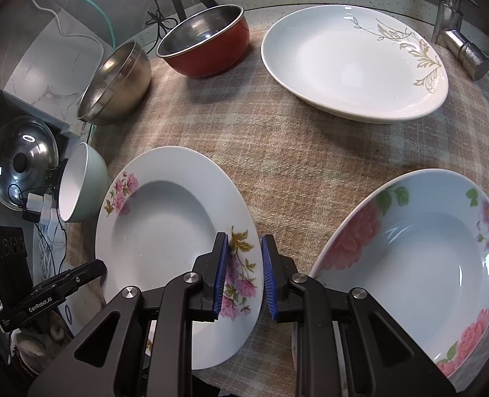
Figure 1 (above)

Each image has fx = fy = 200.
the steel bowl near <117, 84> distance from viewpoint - 178 mm
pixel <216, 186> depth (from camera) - 137 mm
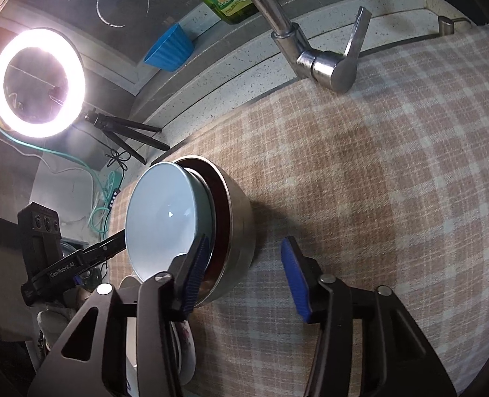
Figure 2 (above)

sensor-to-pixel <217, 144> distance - 276 mm
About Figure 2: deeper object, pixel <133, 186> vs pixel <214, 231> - pixel <133, 186>
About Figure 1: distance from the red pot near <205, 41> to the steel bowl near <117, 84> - 126 mm
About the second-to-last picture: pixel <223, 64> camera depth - 175 mm
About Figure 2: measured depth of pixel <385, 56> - 150 mm
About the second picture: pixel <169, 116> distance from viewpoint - 436 mm
